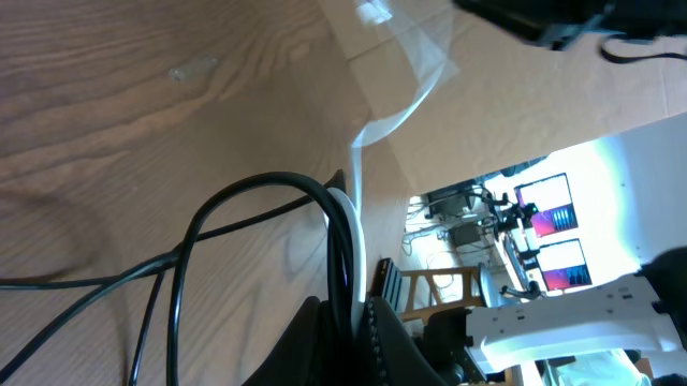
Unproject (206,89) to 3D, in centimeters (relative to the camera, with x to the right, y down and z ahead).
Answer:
(-16.0, -11.9, 39.7)

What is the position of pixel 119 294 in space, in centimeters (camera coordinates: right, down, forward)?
(-16.8, 7.5, 25.6)

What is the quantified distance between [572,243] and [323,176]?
3177 mm

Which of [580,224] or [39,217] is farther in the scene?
[580,224]

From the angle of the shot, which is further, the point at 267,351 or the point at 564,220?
the point at 564,220

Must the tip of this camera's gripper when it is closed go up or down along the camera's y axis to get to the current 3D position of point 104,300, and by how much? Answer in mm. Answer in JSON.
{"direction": "down", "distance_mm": 43}

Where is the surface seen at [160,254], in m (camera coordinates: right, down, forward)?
(-0.156, 0.051, 0.291)

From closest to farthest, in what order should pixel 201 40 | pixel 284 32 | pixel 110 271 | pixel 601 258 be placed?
pixel 110 271, pixel 201 40, pixel 284 32, pixel 601 258

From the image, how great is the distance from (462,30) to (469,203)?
274.6cm

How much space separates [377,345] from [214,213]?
12.51 inches

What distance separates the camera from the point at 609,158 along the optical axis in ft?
9.130

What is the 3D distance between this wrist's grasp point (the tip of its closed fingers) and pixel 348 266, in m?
0.020

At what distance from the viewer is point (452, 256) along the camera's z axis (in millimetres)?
3524

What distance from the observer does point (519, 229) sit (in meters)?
2.492

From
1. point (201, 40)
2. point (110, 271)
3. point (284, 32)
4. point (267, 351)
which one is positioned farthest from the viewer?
point (284, 32)

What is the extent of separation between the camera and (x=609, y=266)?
3.105 meters

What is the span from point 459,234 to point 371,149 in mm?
2872

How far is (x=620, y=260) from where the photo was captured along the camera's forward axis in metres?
3.058

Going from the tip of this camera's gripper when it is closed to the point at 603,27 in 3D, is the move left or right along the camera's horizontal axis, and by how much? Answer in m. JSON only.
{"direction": "right", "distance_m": 0.181}

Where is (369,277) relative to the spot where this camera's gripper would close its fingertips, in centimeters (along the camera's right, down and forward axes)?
(4.2, 11.3, 51.6)

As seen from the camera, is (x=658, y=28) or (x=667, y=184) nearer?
(x=658, y=28)

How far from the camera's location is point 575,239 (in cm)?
301.1

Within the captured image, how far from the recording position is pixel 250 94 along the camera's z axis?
1.531 feet

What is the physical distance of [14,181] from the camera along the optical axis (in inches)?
8.74

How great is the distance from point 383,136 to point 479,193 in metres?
1.992

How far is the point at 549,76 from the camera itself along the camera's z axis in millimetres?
761

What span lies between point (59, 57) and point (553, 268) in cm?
362.7
